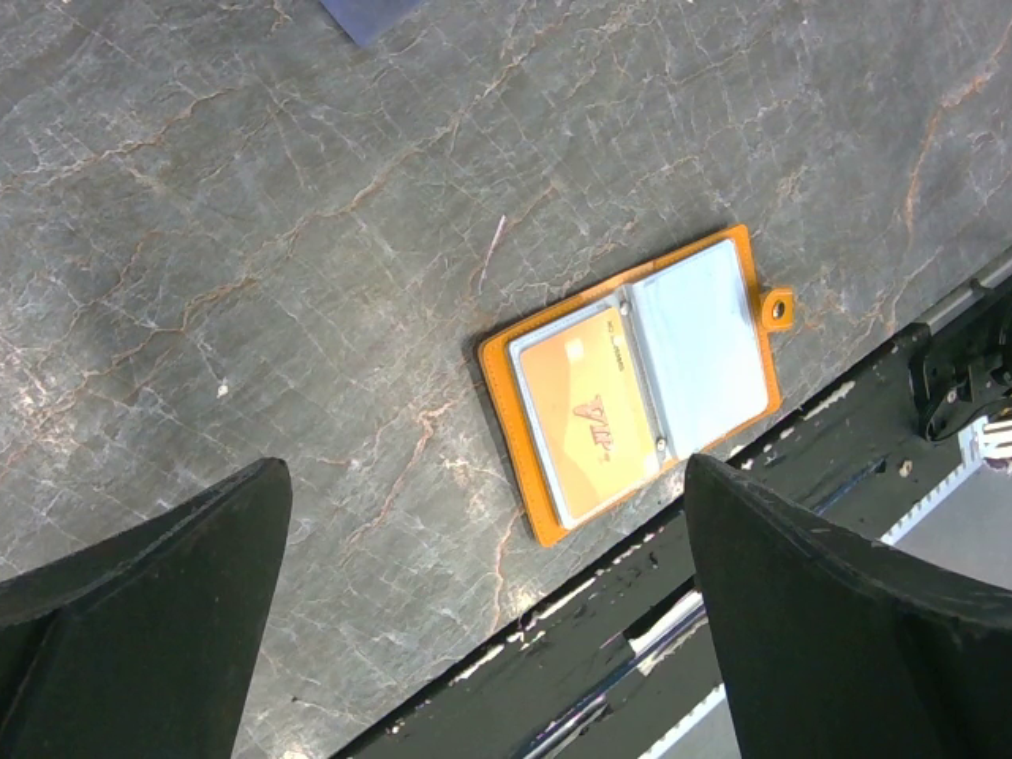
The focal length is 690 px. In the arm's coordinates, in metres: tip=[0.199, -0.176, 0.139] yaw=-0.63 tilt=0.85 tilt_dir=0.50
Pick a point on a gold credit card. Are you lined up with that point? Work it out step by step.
Gold credit card: at (577, 367)
Spot straight below the gripper: (337, 388)
Gap right in the picture ≈ 0.104 m
Gap up in the picture ≈ 0.003 m
Picture right, in the arm's axes = (cos(yaw), sin(yaw)) = (cos(-0.63), sin(-0.63)) = (0.808, -0.589)
Picture up, in the arm's axes = (-sin(yaw), cos(yaw)) = (0.589, 0.808)
Move = gap right × picture right + gap up × picture up = 0.104 × (0.808, -0.589) + 0.003 × (0.589, 0.808) = (0.086, -0.059) m
Target = tip + move = (0.199, -0.176) + (0.086, -0.059) = (0.285, -0.235) m
Length of the move = √(0.086² + (-0.059)²) = 0.104 m
Lined up (within 0.02 m)? 0.104 ≥ 0.02, so no
